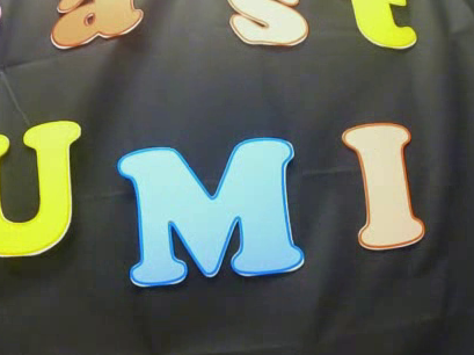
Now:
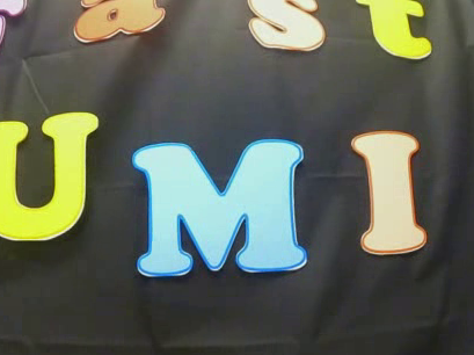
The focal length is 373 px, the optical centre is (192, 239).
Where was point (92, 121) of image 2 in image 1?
[74, 129]
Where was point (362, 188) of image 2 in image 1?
[356, 183]
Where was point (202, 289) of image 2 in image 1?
[198, 296]
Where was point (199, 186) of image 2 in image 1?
[189, 190]
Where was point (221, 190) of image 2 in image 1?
[212, 194]
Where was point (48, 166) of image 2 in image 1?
[32, 178]
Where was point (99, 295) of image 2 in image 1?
[93, 308]
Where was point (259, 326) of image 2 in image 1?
[259, 331]
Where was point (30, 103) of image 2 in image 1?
[10, 115]
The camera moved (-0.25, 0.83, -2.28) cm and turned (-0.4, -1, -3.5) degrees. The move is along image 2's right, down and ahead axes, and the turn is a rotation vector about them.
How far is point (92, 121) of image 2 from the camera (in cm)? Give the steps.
Same point in image 1: (74, 129)
Lens distortion: too large to triangulate
Estimated depth ~ 76.9 cm
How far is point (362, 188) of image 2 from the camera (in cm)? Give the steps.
Same point in image 1: (356, 183)
Lens distortion: too large to triangulate
Estimated depth ~ 73.2 cm
